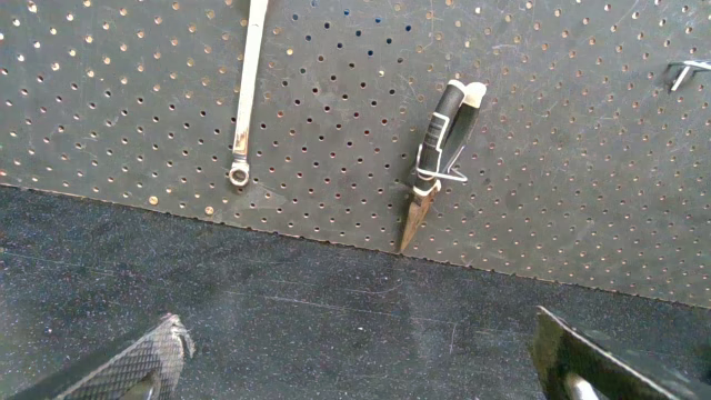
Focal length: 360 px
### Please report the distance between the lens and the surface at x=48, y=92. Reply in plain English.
The depth of the surface at x=48, y=92 is 29.9 cm.

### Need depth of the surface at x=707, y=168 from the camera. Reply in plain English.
Measured from the camera, the surface at x=707, y=168 is 35.4 cm away.

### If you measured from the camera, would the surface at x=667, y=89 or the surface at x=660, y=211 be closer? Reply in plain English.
Of the surface at x=667, y=89 and the surface at x=660, y=211, nearest the camera position is the surface at x=667, y=89.

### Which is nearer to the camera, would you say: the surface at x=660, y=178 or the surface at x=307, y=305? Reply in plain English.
In the depth comparison of the surface at x=660, y=178 and the surface at x=307, y=305, the closer one is the surface at x=307, y=305.

